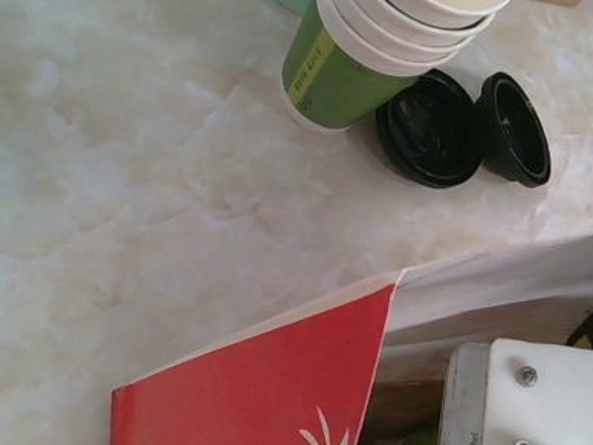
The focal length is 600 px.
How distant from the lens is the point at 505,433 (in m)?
0.154

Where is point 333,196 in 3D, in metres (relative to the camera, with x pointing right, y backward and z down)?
(0.026, -0.404, -0.017)

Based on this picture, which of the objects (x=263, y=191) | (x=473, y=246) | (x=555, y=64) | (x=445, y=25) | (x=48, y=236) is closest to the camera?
(x=445, y=25)

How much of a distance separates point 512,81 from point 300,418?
1.295 feet

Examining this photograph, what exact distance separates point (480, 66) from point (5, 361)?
15.75 inches

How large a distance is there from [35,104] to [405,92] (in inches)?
9.47

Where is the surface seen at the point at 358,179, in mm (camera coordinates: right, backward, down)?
(43, -414, -29)

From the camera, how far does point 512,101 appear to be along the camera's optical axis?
17.98 inches

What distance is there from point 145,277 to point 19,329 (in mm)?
69

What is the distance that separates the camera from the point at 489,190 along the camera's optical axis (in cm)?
45.3

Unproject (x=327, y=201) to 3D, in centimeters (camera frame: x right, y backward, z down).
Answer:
(2.1, -40.0, -1.4)

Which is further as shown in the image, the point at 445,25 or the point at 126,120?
the point at 126,120

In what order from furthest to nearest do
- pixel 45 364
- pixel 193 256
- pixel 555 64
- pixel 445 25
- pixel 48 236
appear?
pixel 555 64 > pixel 193 256 > pixel 48 236 > pixel 45 364 > pixel 445 25

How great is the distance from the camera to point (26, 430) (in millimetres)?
300

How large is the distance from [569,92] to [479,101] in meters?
0.142

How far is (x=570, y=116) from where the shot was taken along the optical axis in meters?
0.512

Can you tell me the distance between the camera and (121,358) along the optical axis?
0.326 metres

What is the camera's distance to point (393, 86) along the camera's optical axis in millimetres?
346

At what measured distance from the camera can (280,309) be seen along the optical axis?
0.365 meters

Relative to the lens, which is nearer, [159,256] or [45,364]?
[45,364]

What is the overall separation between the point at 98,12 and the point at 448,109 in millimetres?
244

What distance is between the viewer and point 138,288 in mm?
341

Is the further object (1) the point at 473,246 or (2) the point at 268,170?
(1) the point at 473,246
